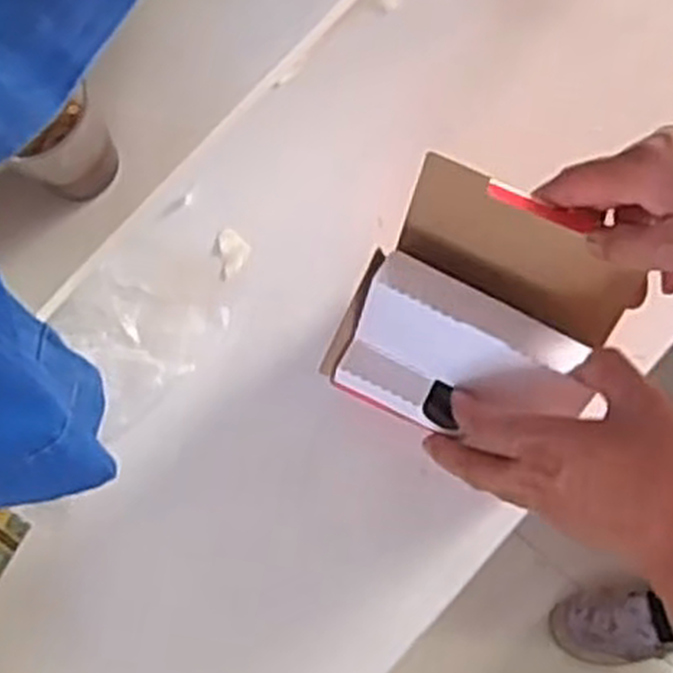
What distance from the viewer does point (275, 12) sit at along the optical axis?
55.8 centimetres

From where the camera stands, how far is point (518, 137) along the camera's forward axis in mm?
651

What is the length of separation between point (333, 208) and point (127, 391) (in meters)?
0.176

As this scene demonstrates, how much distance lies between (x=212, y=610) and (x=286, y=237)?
0.238m

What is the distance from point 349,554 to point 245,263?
0.639 feet

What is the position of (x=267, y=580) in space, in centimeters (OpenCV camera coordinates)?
(-4.3, 15.0, 61.6)

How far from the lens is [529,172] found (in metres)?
0.648

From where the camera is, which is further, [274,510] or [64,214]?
[274,510]

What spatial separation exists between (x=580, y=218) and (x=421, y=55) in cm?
21.7

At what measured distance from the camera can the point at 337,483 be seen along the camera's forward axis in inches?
24.44

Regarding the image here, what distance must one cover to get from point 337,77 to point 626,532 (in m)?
0.362

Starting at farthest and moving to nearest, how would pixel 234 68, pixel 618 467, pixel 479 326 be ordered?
pixel 234 68, pixel 479 326, pixel 618 467

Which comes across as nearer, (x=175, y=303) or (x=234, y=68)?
(x=234, y=68)

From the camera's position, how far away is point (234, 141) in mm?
651

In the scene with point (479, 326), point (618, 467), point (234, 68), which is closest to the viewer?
point (618, 467)

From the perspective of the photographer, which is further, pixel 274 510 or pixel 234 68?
pixel 274 510

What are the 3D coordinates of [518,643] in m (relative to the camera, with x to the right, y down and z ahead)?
(0.230, 0.388, 1.249)

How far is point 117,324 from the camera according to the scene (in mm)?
622

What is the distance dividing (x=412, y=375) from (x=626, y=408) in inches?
5.51

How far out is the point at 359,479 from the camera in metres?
0.620

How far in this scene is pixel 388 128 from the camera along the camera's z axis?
0.654 m

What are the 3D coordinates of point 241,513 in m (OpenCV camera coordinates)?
(-0.059, 0.111, 0.624)

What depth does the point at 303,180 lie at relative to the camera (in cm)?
64.9
